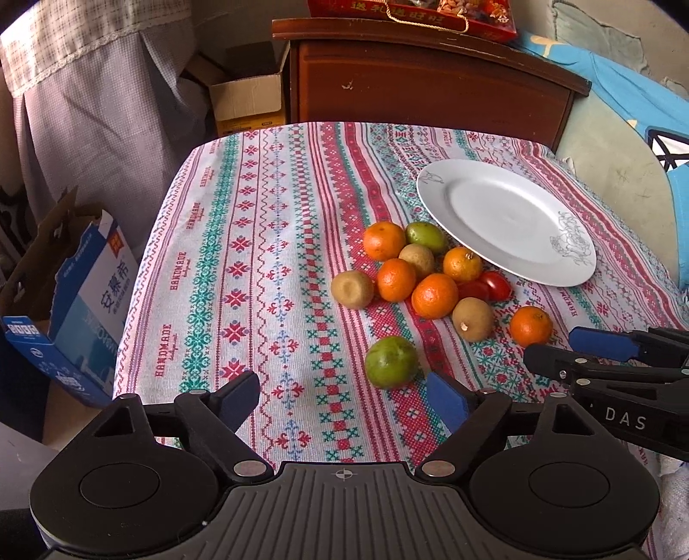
- In a vertically flipped version of this photo, is the white plate located at <494, 210> on the left or right?
= right
- If this photo were rotated 180 degrees, would the white plate located at <494, 210> end up left of centre?
= yes
